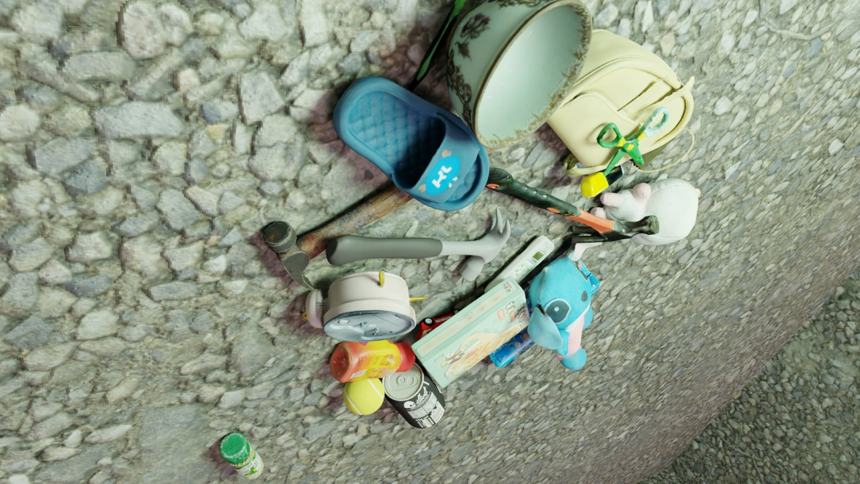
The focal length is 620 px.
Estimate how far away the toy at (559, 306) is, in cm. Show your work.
Edge pixels: (592, 242), (570, 369)
Real size parallel to the image plane ≈ 21.6 cm
Apparent size = √((592 - 570)² + (369 - 242)²) = 129 px
Depth = focal length × real size / apparent size = 620 × 21.6 / 129 = 103.8 cm
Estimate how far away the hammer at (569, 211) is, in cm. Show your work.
Edge pixels: (487, 179), (657, 232)
Real size parallel to the image plane ≈ 25.8 cm
Apparent size = √((657 - 487)² + (232 - 179)²) = 178 px
Depth = focal length × real size / apparent size = 620 × 25.8 / 178 = 89.9 cm
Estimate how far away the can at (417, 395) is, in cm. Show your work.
Edge pixels: (395, 372), (434, 424)
Real size parallel to the image plane ≈ 11.1 cm
Apparent size = √((434 - 395)² + (424 - 372)²) = 65 px
Depth = focal length × real size / apparent size = 620 × 11.1 / 65 = 105.9 cm
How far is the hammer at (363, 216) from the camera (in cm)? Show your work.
Edge pixels: (263, 240), (508, 226)
Real size parallel to the image plane ≈ 29.6 cm
Apparent size = √((508 - 263)² + (240 - 226)²) = 245 px
Depth = focal length × real size / apparent size = 620 × 29.6 / 245 = 74.9 cm
